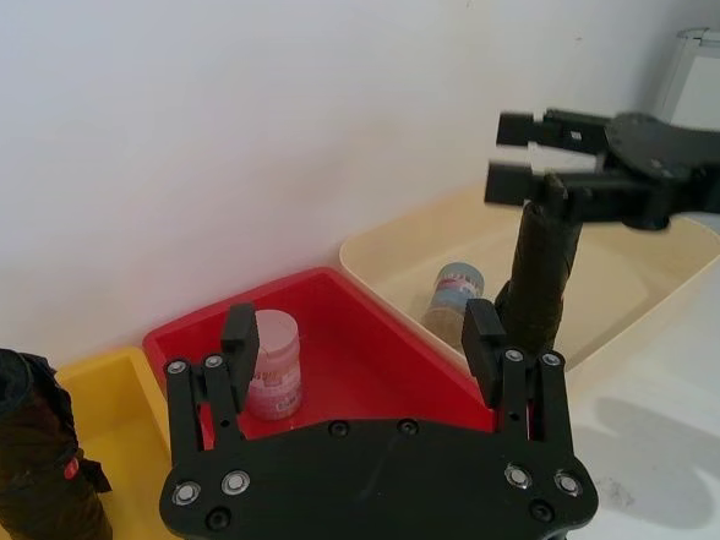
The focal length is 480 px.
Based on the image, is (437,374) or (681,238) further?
(681,238)

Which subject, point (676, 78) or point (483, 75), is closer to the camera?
point (483, 75)

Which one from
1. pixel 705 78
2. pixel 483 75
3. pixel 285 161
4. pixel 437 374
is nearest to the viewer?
pixel 437 374

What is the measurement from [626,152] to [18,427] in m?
0.301

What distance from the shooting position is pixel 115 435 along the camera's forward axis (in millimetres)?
369

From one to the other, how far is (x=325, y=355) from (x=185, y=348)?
0.438ft

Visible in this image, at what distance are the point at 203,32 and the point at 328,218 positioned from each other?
0.673 ft

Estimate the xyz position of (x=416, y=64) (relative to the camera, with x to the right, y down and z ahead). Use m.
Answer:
(0.054, -0.195, 0.459)

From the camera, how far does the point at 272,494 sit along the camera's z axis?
0.322 ft

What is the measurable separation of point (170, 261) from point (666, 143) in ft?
1.090

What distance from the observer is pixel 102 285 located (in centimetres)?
34.5

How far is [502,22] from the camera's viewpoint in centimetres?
50.0

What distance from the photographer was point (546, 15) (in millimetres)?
535

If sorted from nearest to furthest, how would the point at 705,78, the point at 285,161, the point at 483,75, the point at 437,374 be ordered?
the point at 437,374 < the point at 285,161 < the point at 483,75 < the point at 705,78

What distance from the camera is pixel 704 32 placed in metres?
0.707

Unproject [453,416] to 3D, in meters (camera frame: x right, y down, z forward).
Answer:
(0.070, 0.111, 0.363)

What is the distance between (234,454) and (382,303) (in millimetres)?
318

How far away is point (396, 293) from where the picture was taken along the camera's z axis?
575mm

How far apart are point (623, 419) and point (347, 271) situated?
27.8 centimetres

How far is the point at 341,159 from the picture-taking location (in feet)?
1.503

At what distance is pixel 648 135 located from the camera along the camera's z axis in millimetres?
227

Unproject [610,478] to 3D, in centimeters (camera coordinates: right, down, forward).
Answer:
(19.5, 16.2, 37.5)

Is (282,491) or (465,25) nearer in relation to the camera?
(282,491)
